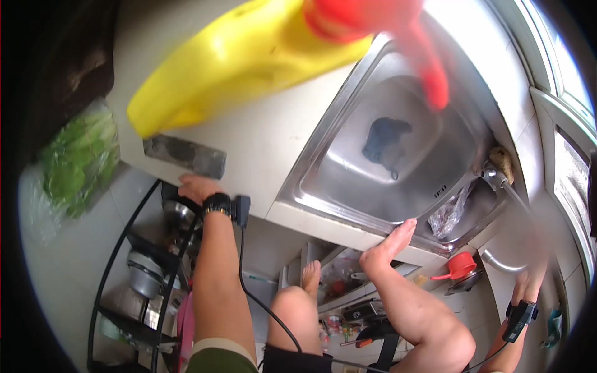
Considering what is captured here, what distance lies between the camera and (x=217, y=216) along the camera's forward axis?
1.082 feet

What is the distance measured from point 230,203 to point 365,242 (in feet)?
1.248

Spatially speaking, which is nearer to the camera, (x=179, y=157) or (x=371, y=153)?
(x=179, y=157)

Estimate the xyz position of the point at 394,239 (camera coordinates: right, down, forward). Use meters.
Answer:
(0.238, 0.129, 0.497)

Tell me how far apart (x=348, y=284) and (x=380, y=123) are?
1.321 meters

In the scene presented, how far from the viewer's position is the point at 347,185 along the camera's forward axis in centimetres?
53.6

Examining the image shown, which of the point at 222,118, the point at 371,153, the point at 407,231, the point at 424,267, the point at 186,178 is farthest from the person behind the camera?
the point at 424,267

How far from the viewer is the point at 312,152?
1.137 feet

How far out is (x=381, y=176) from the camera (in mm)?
619

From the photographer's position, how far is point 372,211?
1.654ft

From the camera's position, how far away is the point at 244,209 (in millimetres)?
388

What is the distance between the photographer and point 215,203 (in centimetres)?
34.5

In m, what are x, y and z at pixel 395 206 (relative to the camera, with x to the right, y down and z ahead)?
(0.243, 0.036, 0.515)

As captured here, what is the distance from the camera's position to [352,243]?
0.526 meters

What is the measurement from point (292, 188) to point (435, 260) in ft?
2.175

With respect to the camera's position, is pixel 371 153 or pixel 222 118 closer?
pixel 222 118

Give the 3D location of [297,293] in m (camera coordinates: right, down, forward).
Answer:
(-0.030, 0.219, 0.382)

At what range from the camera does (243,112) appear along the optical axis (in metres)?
0.275

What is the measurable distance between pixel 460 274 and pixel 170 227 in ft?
5.714

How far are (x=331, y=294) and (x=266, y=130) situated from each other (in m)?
1.601

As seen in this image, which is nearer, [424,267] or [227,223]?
[227,223]

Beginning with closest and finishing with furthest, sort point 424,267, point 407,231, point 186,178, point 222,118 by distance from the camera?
point 222,118
point 186,178
point 407,231
point 424,267

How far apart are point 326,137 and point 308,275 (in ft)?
1.973
